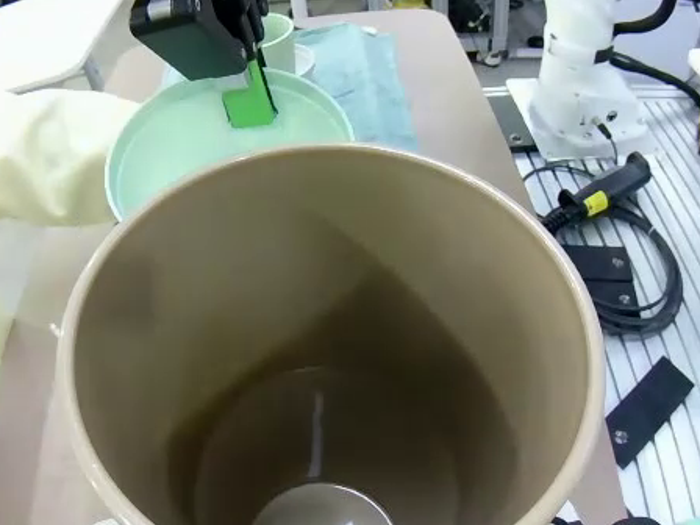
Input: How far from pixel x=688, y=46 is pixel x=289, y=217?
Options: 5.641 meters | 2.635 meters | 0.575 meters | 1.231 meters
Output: 2.635 meters
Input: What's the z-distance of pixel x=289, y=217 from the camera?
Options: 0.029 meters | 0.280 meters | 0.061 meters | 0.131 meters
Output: 0.131 meters
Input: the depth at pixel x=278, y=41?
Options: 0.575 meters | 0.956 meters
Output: 0.575 meters
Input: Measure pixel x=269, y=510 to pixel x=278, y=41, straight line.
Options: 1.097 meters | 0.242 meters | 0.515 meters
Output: 0.515 meters
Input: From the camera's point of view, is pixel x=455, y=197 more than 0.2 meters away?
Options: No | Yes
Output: No
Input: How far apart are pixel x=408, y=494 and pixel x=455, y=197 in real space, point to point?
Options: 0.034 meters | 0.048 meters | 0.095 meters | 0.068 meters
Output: 0.095 meters
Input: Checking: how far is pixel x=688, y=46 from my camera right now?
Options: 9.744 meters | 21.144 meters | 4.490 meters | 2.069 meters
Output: 2.069 meters
